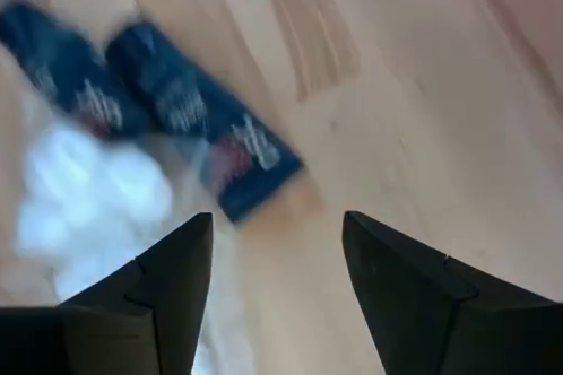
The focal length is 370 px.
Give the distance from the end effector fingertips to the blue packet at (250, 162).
6.8 cm

